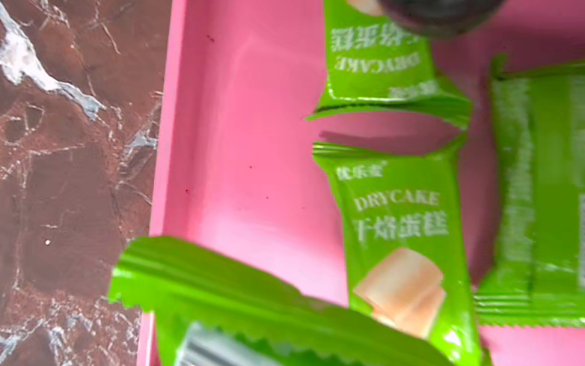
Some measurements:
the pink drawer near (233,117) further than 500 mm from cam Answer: nope
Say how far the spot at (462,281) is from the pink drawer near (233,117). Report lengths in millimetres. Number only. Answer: 99
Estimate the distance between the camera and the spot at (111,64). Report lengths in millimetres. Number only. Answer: 226
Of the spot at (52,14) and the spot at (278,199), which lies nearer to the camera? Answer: spot at (278,199)
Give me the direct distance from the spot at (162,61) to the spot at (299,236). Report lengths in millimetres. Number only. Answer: 96
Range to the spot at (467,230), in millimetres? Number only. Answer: 182
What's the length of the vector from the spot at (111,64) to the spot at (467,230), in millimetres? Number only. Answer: 164
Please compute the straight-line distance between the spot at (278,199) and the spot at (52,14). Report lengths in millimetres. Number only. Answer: 143
